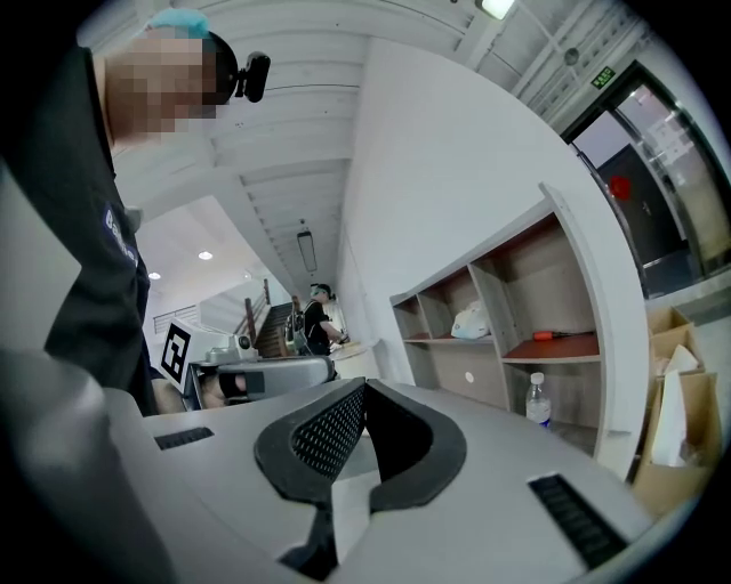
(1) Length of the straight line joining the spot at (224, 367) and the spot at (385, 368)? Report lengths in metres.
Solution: Around 1.99 m, point to point.
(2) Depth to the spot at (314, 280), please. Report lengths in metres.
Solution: Roughly 4.24 m.
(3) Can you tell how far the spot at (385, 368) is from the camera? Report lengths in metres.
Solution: Estimated at 1.89 m.
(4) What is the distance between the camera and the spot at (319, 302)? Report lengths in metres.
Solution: 1.65 m, roughly.
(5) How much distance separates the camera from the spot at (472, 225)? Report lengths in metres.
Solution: Around 0.52 m.
